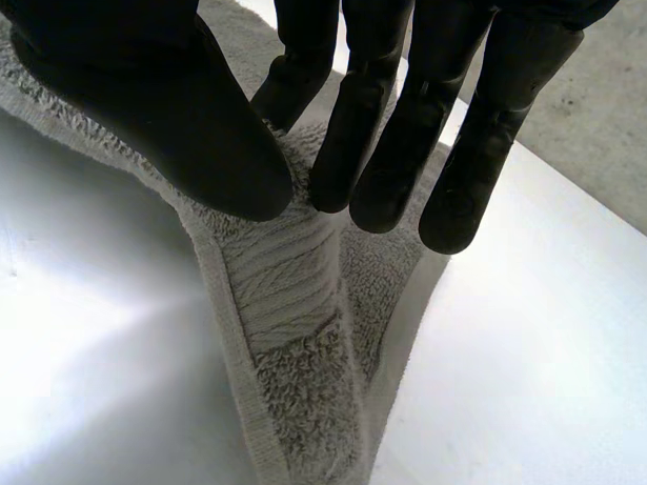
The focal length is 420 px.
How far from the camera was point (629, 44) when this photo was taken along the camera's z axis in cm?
50.1

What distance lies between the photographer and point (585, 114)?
548 millimetres

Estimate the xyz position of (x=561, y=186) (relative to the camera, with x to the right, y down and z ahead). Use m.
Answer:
(0.313, -0.074, 0.548)

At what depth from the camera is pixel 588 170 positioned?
0.56 m

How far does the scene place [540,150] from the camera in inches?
23.35

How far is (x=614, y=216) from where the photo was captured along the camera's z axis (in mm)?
548

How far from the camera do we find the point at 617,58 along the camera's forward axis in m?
0.51

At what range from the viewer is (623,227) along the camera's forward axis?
0.54m

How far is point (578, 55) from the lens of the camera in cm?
53.4

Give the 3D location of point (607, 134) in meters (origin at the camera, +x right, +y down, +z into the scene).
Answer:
(0.369, -0.141, 0.540)

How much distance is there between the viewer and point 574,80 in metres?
0.54

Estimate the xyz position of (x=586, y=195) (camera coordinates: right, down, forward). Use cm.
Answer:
(35.4, -6.4, 56.0)
